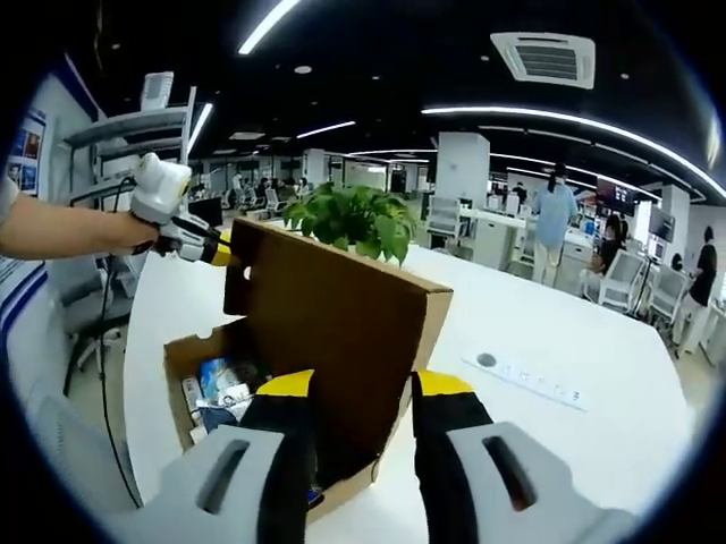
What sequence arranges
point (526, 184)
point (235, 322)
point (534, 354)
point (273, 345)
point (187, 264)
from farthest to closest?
point (526, 184), point (187, 264), point (534, 354), point (235, 322), point (273, 345)

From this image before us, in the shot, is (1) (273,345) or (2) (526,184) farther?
(2) (526,184)

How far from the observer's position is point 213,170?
5.112 m

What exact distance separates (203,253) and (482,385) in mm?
461

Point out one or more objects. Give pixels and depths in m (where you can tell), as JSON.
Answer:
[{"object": "brown cardboard shoe box", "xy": [340, 312]}, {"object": "white tabletop", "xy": [545, 340], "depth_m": 0.432}]

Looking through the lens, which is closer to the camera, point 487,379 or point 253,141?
point 487,379

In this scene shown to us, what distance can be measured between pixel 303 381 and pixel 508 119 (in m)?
5.232

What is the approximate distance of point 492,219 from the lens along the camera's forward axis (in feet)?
8.799

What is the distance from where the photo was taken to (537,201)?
2001 millimetres

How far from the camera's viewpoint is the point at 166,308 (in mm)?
483

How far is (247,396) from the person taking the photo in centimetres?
24.2

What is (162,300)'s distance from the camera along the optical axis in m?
0.520

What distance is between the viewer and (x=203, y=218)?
2173 millimetres

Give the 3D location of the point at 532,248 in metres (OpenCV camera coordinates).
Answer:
(1.949, -0.220, 2.273)

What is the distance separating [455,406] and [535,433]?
33.1 cm

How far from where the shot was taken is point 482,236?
282.6 cm

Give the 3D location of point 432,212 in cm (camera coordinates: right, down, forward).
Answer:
(97.9, -79.1, 326.8)

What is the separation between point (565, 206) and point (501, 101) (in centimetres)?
215.9
